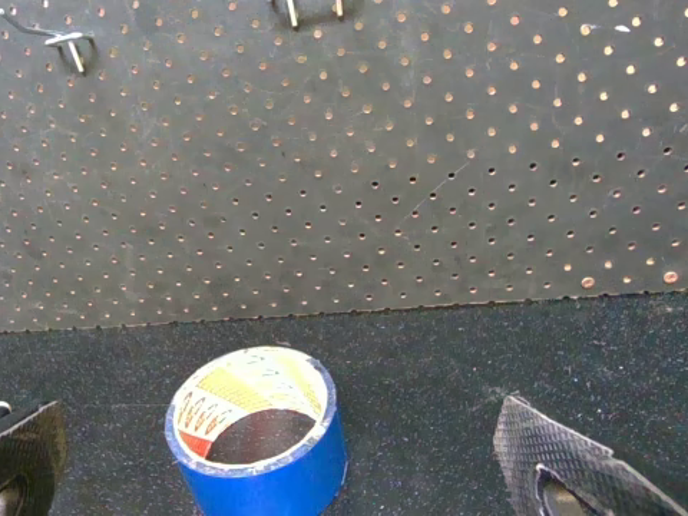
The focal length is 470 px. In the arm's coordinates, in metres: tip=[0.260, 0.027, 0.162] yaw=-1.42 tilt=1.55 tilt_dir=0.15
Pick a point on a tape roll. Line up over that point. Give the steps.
Tape roll: pixel (255, 427)
Spot straight below the gripper: below the picture
Error right in the picture ≈ -0.047 m
Error up in the picture ≈ 0.135 m
Picture right, in the arm's axes = (cos(yaw), sin(yaw)) = (cos(-1.42), sin(-1.42)) = (0.150, -0.989)
Picture up, in the arm's axes = (-sin(yaw), cos(yaw)) = (0.989, 0.150)
Move = error right · picture right + error up · picture up = -0.047 · (0.150, -0.989) + 0.135 · (0.989, 0.150) = (0.126, 0.067) m
Goal = tip + move = (0.260, 0.027) + (0.126, 0.067) = (0.386, 0.094) m
Length of the move = √(0.126² + 0.067²) = 0.143 m
Lined up to begin with (within 0.02 m)? 0.143 ≥ 0.02, so no
